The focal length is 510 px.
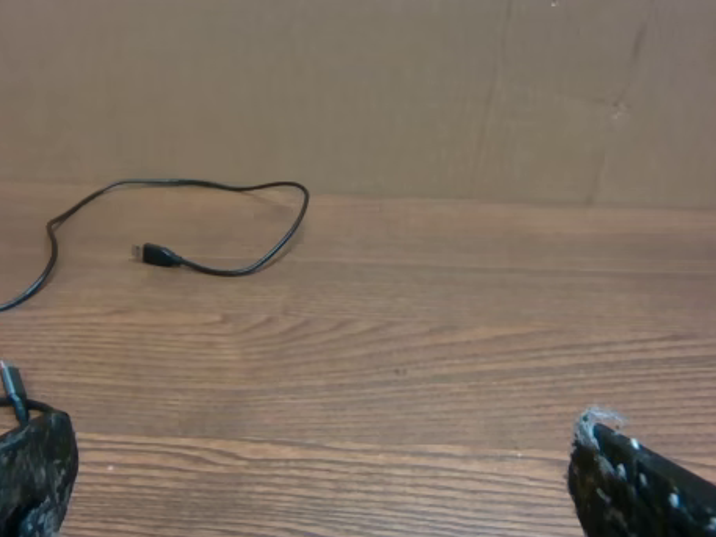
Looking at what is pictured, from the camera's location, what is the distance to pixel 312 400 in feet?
1.07

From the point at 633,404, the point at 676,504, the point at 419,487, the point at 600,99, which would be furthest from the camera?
the point at 600,99

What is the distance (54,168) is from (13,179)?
0.189 ft

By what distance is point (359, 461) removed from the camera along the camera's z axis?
290 millimetres

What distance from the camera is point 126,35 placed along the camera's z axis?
0.53 meters

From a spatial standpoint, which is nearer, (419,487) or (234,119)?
(419,487)

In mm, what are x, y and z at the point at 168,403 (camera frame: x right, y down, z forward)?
(-120, 85, 316)

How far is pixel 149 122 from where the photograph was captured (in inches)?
22.57

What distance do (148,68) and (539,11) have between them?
0.42 meters

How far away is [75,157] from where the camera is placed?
0.59m

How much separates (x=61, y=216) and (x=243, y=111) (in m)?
0.23

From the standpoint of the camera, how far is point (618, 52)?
21.70 inches

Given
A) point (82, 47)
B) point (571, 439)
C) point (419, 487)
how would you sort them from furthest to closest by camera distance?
1. point (82, 47)
2. point (571, 439)
3. point (419, 487)

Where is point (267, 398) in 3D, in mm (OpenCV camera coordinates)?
(-59, 84, 326)

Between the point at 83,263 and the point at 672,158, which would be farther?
the point at 672,158

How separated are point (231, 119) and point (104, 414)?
1.232 feet

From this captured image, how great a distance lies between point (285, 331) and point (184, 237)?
186 millimetres

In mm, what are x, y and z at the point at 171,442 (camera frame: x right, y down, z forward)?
(-108, 101, 290)

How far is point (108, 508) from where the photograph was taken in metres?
0.25

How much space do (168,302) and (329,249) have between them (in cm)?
16.4

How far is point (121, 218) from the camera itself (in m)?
0.53

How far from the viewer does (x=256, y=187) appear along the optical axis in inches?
24.05

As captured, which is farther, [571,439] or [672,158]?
[672,158]
